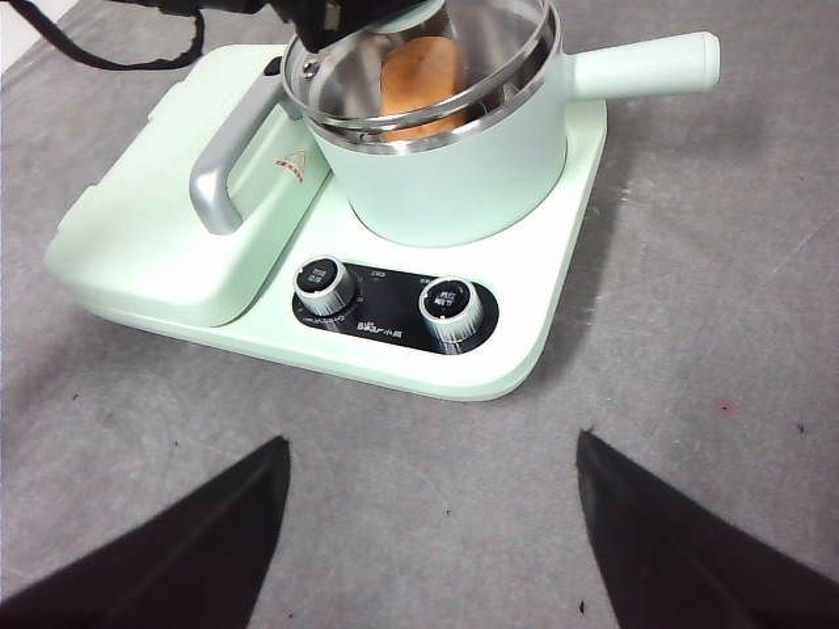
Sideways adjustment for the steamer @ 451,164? Right by 1.1 centimetres.
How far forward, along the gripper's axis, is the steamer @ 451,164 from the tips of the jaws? 22.0 centimetres.
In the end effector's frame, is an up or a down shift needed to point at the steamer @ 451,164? Up.
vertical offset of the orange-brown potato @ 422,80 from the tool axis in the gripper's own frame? Up by 7.3 centimetres.
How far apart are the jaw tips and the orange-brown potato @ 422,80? 27.7 centimetres.
